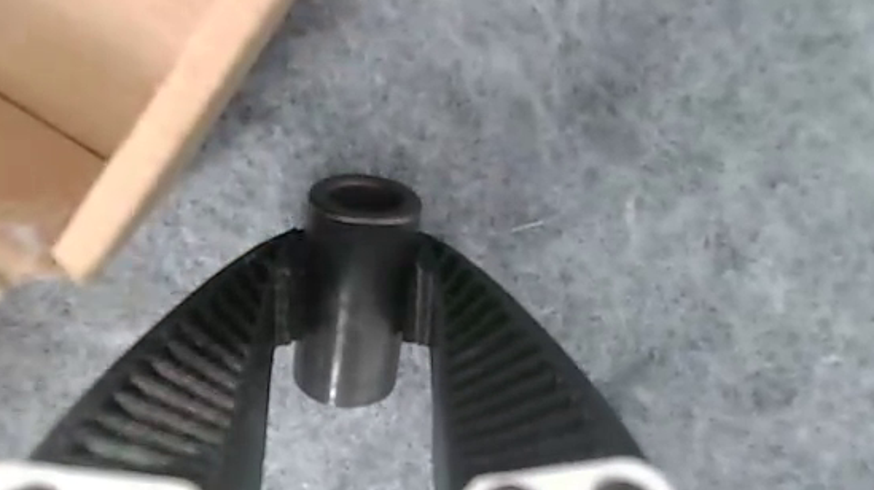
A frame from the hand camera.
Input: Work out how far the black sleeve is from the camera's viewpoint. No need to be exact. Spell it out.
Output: Four inches
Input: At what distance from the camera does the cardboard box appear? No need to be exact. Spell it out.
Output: Three inches
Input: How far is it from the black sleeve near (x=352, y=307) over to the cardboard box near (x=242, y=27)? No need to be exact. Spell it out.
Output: Two inches
